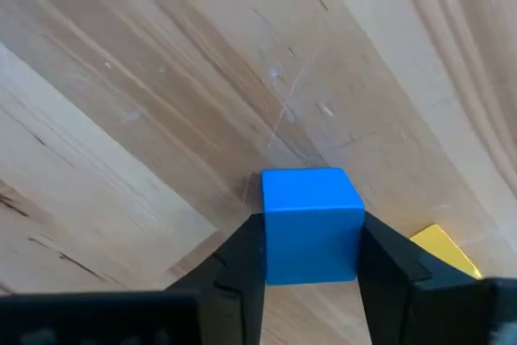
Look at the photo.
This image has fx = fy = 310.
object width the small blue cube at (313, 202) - 0.030 m.
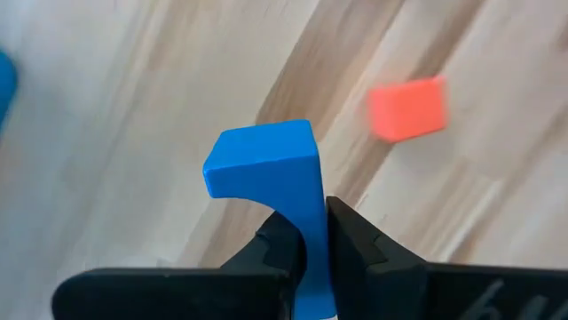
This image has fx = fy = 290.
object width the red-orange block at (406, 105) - 0.029 m.
